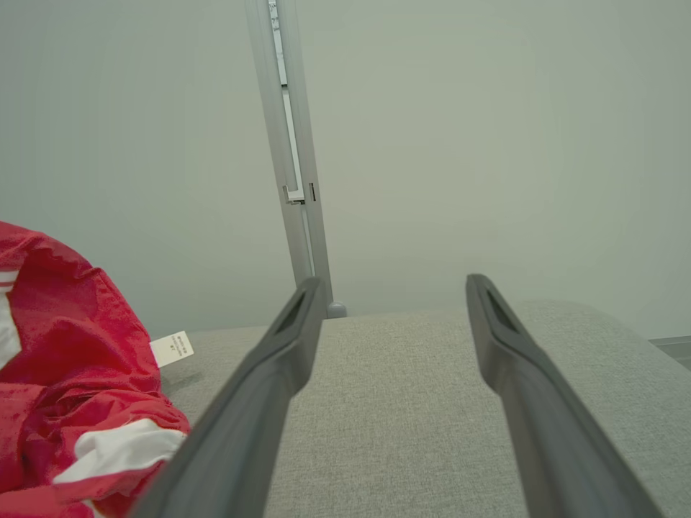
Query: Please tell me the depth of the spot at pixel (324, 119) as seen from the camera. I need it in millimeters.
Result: Somewhere near 660 mm.
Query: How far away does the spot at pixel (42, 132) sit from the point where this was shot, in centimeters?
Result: About 67.9 cm from the camera.
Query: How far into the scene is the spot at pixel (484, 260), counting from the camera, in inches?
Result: Estimated at 28.9 in.
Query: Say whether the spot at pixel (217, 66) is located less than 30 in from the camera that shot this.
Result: Yes
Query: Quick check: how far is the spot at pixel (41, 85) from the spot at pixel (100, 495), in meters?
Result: Somewhere around 0.757 m.
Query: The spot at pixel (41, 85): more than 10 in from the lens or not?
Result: Yes
